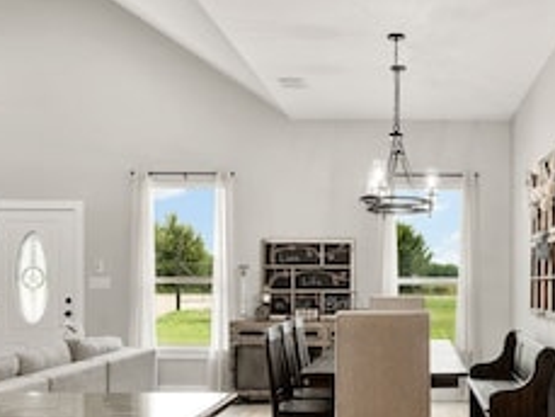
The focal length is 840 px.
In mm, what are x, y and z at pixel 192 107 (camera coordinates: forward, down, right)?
(9163, -1020, -826)

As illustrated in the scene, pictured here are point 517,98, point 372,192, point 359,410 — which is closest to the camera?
point 359,410

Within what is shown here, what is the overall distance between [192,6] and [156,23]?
73.3 inches

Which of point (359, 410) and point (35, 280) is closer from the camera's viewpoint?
point (359, 410)

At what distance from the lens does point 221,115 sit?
9110 millimetres

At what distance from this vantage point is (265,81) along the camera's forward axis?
7.35 m

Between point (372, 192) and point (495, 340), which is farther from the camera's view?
point (495, 340)

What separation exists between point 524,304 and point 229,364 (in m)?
3.06

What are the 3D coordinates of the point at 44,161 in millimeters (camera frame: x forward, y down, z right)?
(9353, -455, -2328)

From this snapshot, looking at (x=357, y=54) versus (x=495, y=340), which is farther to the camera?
(x=495, y=340)

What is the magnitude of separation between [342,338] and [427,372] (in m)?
0.49

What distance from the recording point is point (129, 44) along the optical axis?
9315mm

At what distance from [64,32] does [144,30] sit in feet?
2.66

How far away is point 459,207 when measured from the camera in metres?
8.81

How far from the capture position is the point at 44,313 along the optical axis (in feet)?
29.8

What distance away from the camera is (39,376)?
487cm

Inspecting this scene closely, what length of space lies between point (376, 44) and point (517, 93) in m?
1.99

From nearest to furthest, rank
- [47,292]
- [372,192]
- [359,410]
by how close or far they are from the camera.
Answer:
[359,410] < [372,192] < [47,292]

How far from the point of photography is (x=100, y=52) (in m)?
9.35

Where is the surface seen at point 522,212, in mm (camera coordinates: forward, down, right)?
(7709, 26, 2306)

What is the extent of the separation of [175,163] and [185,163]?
101mm

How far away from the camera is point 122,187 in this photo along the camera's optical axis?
9.17 m

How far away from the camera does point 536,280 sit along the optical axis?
6.56 m
